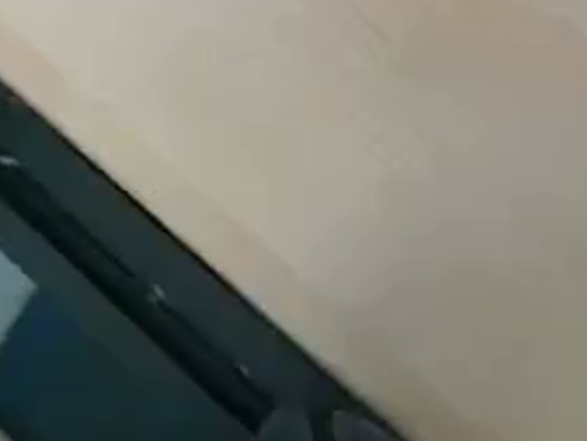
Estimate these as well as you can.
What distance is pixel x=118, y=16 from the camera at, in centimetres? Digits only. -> 12.8
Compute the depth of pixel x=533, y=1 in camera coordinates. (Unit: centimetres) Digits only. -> 11.0
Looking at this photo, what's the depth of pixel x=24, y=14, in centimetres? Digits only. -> 13.3
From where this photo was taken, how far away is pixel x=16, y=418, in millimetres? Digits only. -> 1043
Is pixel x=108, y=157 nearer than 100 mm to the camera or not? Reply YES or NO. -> NO
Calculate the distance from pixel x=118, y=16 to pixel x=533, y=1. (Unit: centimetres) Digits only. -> 5.9
